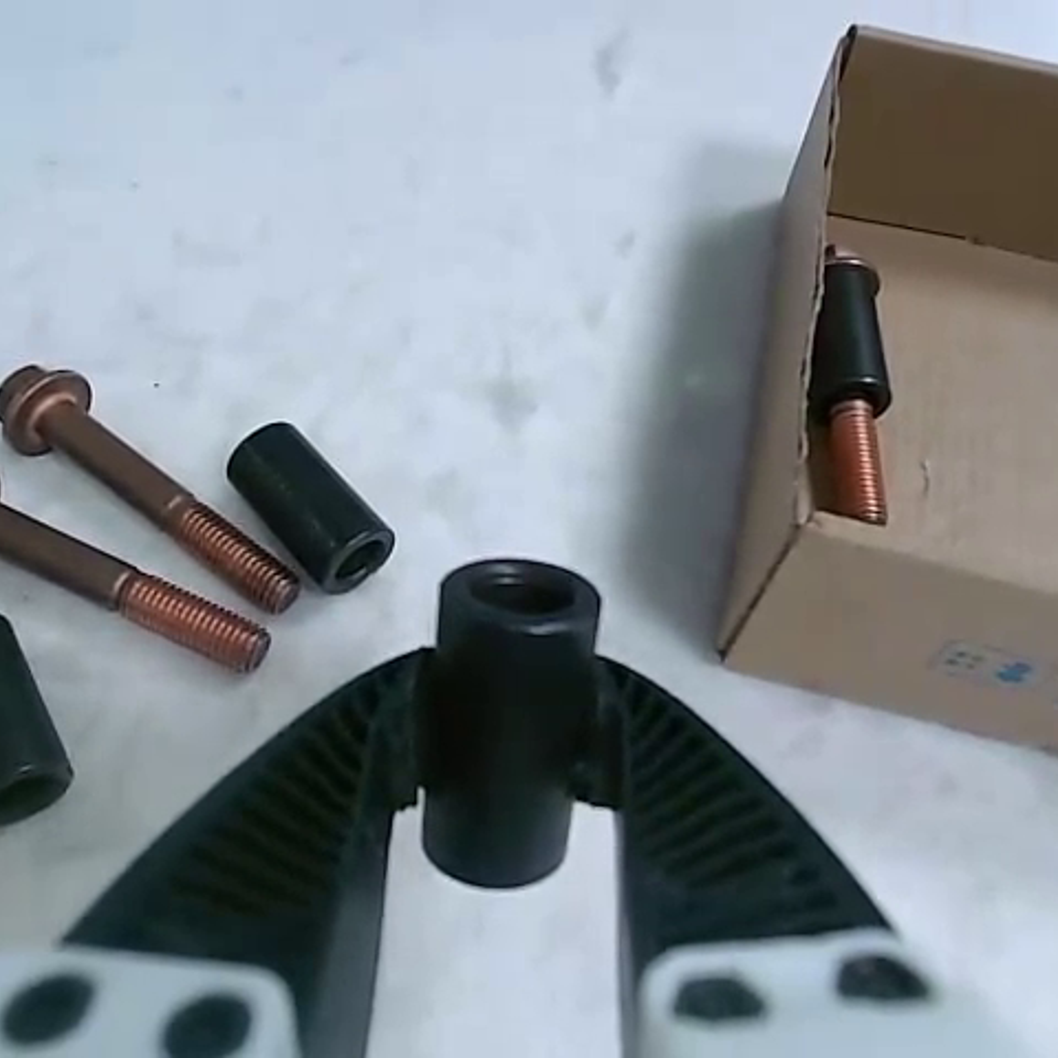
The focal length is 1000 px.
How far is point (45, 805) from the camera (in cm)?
15.9
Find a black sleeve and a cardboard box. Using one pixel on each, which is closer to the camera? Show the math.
Black sleeve: at (516, 702), depth ~ 11.3 cm
Cardboard box: at (966, 629), depth ~ 14.7 cm
Compare the depths: 11.3 < 14.7
Closer: black sleeve
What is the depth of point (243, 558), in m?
0.179
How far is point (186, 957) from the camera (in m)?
0.079
